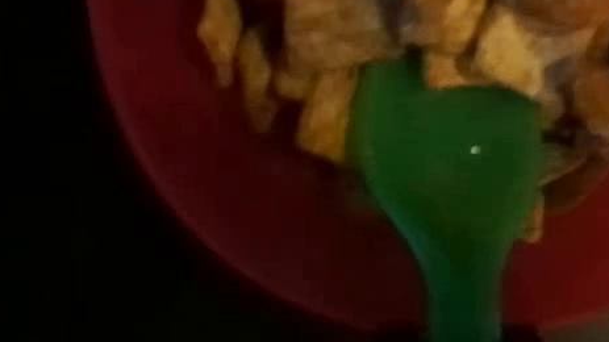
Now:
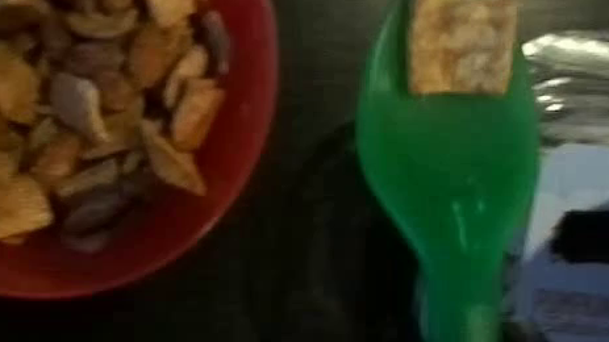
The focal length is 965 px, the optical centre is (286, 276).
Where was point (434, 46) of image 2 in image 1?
out of view
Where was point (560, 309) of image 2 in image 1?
out of view
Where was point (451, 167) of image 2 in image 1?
moved
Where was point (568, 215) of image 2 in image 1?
out of view
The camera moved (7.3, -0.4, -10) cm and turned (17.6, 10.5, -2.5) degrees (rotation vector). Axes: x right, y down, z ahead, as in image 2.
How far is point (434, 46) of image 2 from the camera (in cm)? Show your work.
Match in image 1: out of view, so can't triangulate
Depth ≈ 16.0 cm
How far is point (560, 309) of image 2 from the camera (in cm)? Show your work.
Match in image 1: out of view, so can't triangulate
Depth ≈ 26.2 cm
